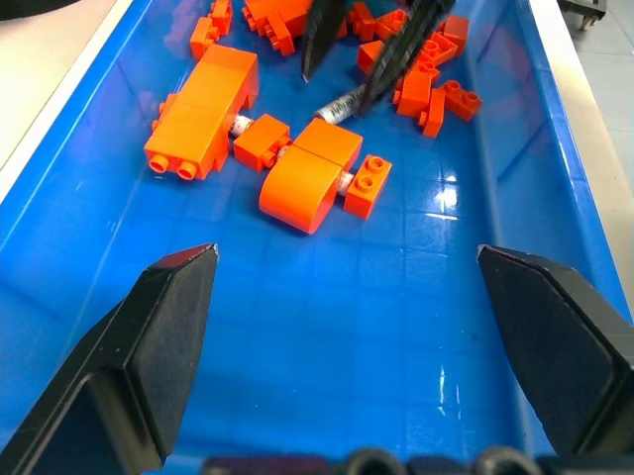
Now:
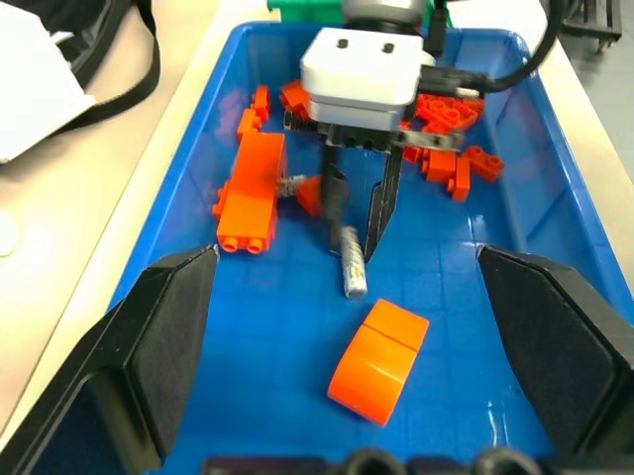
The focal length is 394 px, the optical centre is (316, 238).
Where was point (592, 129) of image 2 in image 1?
[575, 78]
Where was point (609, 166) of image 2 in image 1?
[588, 117]
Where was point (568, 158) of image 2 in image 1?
[551, 89]
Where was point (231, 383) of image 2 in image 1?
hidden
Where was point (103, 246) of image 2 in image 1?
[20, 156]
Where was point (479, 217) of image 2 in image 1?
[450, 155]
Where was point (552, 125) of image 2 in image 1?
[537, 54]
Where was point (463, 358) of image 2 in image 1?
[418, 299]
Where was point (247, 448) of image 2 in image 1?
hidden
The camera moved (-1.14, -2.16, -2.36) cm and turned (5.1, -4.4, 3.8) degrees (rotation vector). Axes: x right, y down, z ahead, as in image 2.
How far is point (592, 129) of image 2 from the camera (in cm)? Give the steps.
Same point in image 1: (575, 78)
Lens distortion: small
Without the rotation = (575, 78) rotated by (-5.1, 4.4, -3.8) degrees = (600, 92)
Disparity in y = 92 − 129 = -37 px
Pixels from centre = 92 − 238 = -146 px
Depth = (focal length × move down − pixels from centre × move ahead) ÷ disparity = (394 × (-2.16) − (-146) × (-2.36)) ÷ (-37) = (-851.04 − 344.56) ÷ (-37) = -1195.6 ÷ (-37) = 32.3 cm
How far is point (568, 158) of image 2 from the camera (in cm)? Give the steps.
Same point in image 1: (551, 89)
Lens distortion: small
Without the rotation = (551, 89) rotated by (-5.1, 4.4, -3.8) degrees = (576, 105)
Disparity in y = 105 − 158 = -53 px
Pixels from centre = 105 − 238 = -133 px
Depth = (focal length × move down − pixels from centre × move ahead) ÷ disparity = (394 × (-2.16) − (-133) × (-2.36)) ÷ (-53) = (-851.04 − 313.88) ÷ (-53) = -1164.92 ÷ (-53) = 22.0 cm
